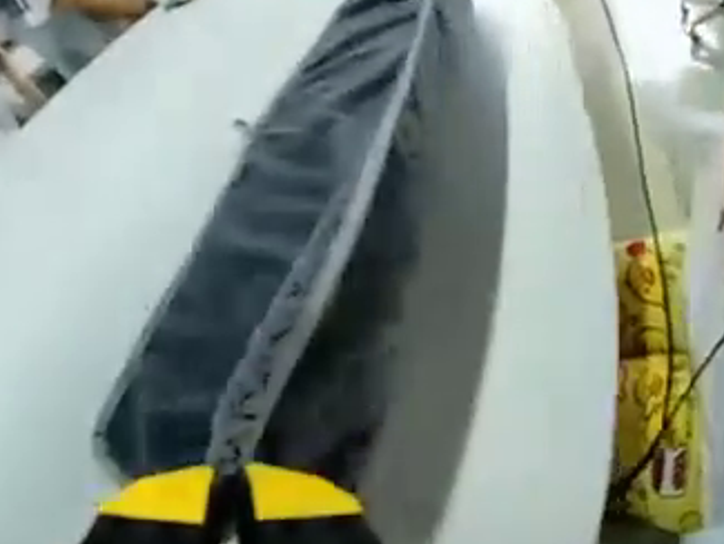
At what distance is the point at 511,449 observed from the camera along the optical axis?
220 mm

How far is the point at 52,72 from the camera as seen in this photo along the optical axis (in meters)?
1.897

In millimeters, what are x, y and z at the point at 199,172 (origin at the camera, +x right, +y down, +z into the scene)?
(-173, -108, 475)

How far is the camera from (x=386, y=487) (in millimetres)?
225

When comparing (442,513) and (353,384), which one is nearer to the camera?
(442,513)

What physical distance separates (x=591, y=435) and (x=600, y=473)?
0.83 inches

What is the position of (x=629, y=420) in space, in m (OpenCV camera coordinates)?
(0.296, 0.156, 0.428)

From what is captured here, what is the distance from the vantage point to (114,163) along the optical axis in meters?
0.573

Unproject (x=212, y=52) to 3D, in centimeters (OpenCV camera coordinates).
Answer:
(-25.9, -40.4, 75.9)

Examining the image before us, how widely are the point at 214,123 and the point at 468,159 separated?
33.6 centimetres

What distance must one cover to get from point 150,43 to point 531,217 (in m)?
1.121

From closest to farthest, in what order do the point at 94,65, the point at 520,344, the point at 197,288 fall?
1. the point at 520,344
2. the point at 197,288
3. the point at 94,65

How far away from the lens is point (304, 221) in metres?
0.355

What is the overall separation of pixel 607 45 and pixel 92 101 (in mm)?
2286

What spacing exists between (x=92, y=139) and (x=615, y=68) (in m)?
2.146

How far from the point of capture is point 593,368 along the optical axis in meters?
0.232

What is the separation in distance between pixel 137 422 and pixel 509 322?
24.7 centimetres

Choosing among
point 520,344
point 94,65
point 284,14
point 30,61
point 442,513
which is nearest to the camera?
point 442,513

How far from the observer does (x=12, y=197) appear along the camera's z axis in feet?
2.170

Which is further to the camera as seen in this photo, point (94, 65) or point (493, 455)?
point (94, 65)

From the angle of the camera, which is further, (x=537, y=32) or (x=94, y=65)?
(x=94, y=65)

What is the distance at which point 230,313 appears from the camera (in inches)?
12.45

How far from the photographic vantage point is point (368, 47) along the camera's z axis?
1.704 ft
